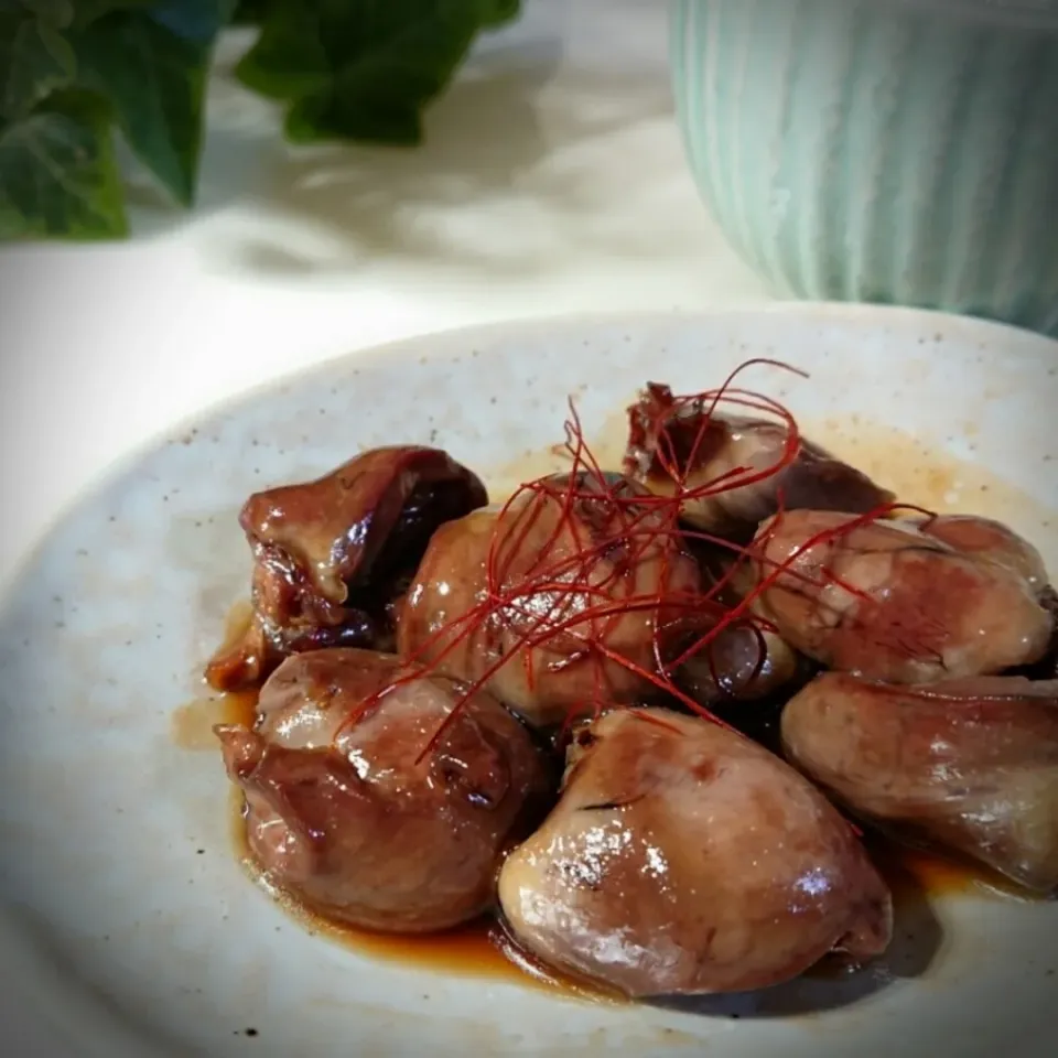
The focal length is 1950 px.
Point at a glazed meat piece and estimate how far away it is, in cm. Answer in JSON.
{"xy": [691, 865], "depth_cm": 20.3}
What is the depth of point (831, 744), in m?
0.219
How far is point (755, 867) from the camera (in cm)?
20.2
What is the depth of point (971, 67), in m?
0.257
